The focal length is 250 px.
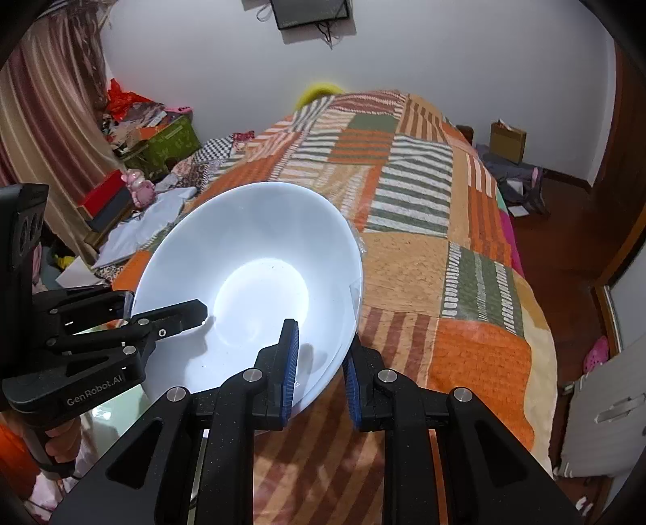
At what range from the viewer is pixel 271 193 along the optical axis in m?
0.148

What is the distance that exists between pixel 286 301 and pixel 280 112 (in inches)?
63.94

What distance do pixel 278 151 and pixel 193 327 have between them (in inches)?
17.91

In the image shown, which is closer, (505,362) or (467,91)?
(505,362)

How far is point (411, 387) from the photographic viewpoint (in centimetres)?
7.0

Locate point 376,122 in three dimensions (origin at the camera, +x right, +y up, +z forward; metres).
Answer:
(0.139, 0.333, 0.490)

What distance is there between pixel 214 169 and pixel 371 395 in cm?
109.5

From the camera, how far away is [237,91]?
127.9 centimetres

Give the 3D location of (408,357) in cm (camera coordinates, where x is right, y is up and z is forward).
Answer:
(7.9, -7.6, 19.3)

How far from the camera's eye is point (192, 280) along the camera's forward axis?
6.39 inches

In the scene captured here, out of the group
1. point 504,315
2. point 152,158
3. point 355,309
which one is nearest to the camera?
point 355,309

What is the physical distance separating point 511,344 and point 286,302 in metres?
0.196

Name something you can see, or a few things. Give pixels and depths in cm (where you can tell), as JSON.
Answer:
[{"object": "green crate", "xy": [169, 139], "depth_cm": 130.2}, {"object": "plain white wall", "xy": [444, 53]}, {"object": "patchwork blanket", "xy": [424, 225], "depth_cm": 34.1}, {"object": "dark screen", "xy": [308, 12]}, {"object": "striped curtain", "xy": [44, 120]}]

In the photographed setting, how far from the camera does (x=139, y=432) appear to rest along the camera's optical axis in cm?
4.6

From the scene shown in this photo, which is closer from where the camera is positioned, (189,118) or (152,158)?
(152,158)

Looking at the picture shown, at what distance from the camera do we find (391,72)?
1032 mm

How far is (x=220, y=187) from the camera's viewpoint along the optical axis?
47.4 centimetres

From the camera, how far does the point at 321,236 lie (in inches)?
5.30
